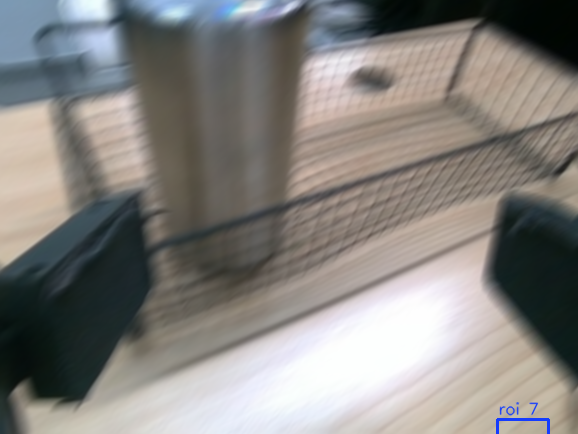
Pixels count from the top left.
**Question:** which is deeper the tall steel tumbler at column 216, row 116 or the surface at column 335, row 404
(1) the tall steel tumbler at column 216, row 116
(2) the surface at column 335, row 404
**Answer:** 2

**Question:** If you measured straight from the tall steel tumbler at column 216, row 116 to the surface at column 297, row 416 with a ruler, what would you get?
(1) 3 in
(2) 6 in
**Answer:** 2

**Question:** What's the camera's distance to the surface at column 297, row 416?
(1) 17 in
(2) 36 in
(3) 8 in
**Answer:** 3

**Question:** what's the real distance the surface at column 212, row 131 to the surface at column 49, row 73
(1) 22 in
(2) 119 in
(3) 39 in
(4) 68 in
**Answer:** 4

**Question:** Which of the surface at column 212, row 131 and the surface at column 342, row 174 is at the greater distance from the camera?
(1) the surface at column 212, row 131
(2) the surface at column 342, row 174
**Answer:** 2

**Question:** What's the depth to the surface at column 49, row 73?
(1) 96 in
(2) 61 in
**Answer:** 2

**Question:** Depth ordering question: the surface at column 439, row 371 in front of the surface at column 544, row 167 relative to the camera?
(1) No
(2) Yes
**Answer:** 2

